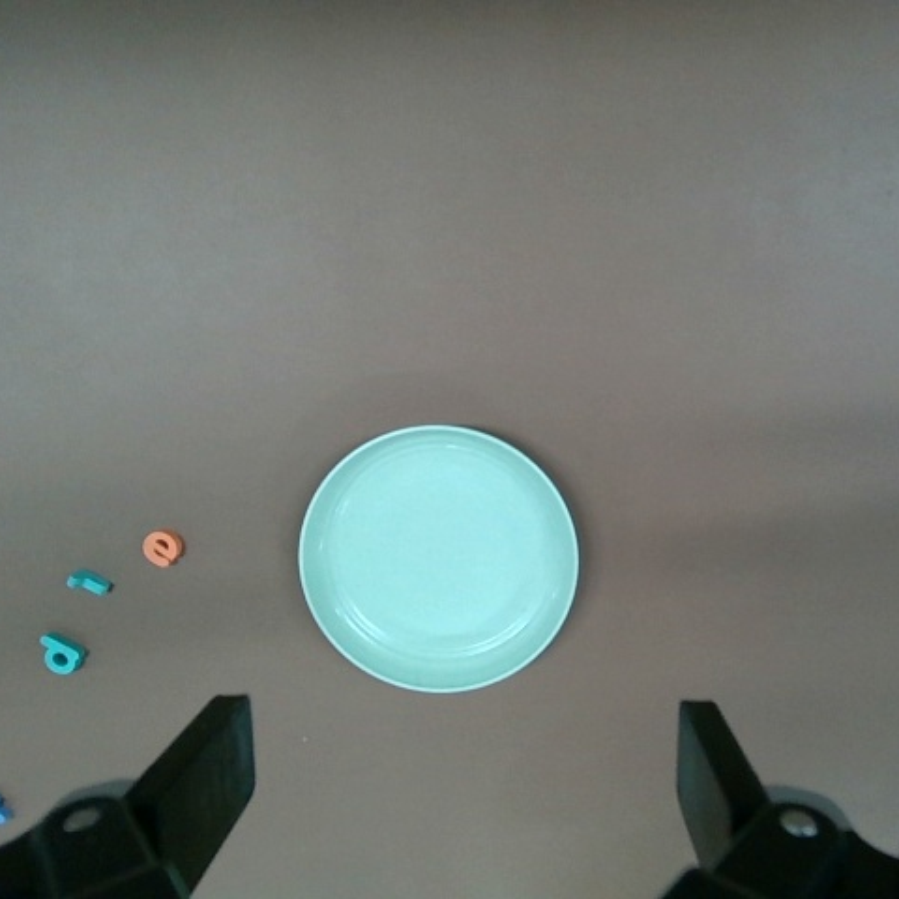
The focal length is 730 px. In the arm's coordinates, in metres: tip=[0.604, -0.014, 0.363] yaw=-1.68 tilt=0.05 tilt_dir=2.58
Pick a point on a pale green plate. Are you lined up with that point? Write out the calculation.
Pale green plate: at (439, 559)
Where the gripper would land: (509, 459)
Offset right in the image ≈ -0.053 m
Offset up in the image ≈ -0.076 m
Image right, in the arm's axes = (cos(yaw), sin(yaw)) = (cos(-1.68), sin(-1.68)) = (-0.109, -0.994)
Image up, in the arm's axes = (-sin(yaw), cos(yaw)) = (0.994, -0.109)
Move = offset right × image right + offset up × image up = -0.053 × (-0.109, -0.994) + (-0.076) × (0.994, -0.109) = (-0.070, 0.061) m
Target = tip + move = (0.604, -0.014) + (-0.070, 0.061) = (0.534, 0.047) m
Distance to move = √((-0.070)² + 0.061²) = 0.093 m
Lined up (within 0.02 m)? 0.093 ≥ 0.02, so no
